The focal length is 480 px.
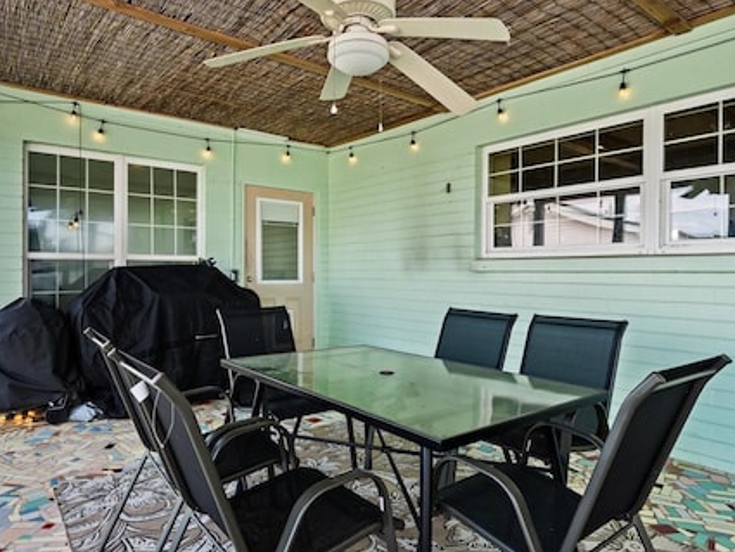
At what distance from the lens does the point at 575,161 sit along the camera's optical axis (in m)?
3.89

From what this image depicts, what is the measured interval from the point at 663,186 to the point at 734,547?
2.19 metres

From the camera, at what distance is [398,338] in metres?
5.20

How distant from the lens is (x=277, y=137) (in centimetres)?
563

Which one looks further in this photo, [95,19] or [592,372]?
[95,19]

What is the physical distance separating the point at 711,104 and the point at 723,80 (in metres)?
0.16

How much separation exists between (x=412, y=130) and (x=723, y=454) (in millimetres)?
3671

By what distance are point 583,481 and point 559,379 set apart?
78 cm

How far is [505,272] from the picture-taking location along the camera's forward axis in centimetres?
426

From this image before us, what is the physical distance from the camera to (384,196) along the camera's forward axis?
5385 mm

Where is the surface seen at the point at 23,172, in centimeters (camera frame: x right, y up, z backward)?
(-309, 93, -413)

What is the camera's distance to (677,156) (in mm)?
3354

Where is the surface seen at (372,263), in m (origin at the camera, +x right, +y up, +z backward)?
(0.05, 0.14, -5.53)

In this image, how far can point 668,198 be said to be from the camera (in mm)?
3380

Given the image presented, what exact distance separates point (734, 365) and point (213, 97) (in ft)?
14.6

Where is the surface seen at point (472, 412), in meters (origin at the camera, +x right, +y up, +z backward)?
(0.37, -0.49, -1.77)

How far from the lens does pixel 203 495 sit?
1.41 meters

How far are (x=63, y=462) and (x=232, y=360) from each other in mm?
1444

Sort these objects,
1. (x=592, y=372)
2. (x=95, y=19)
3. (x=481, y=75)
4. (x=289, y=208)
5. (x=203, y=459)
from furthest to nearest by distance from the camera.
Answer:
1. (x=289, y=208)
2. (x=481, y=75)
3. (x=95, y=19)
4. (x=592, y=372)
5. (x=203, y=459)

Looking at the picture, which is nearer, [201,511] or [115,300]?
[201,511]

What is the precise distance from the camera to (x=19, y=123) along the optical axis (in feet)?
13.4

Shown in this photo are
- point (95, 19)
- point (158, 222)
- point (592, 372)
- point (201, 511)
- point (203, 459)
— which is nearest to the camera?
point (203, 459)

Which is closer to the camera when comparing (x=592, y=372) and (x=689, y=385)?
(x=689, y=385)
